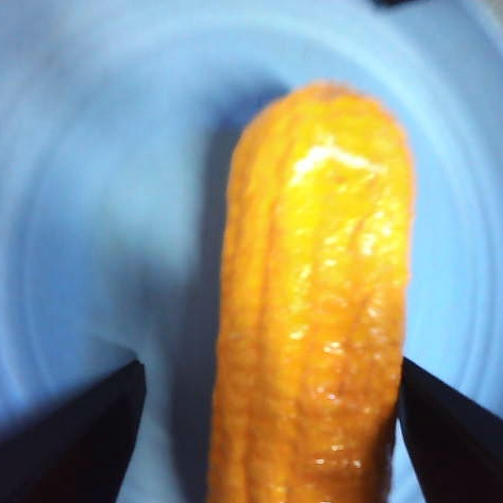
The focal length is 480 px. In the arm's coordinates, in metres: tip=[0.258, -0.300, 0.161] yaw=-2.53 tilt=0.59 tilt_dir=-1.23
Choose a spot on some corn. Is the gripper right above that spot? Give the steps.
Corn: at (311, 320)
Going straight down, the gripper lands at: (274, 371)
Offset right in the picture ≈ 0.003 m
Offset up in the picture ≈ 0.011 m
Picture right, in the arm's axes = (cos(yaw), sin(yaw)) = (cos(-2.53), sin(-2.53)) = (-0.819, -0.574)
Picture up, in the arm's axes = (-sin(yaw), cos(yaw)) = (0.574, -0.819)
Move = offset right × picture right + offset up × picture up = 0.003 × (-0.819, -0.574) + 0.011 × (0.574, -0.819) = (0.004, -0.011) m
Target = tip + move = (0.258, -0.300) + (0.004, -0.011) = (0.262, -0.311) m
Distance to move = √(0.004² + (-0.011)²) = 0.012 m
Lined up (within 0.02 m)? 0.012 < 0.02, so yes
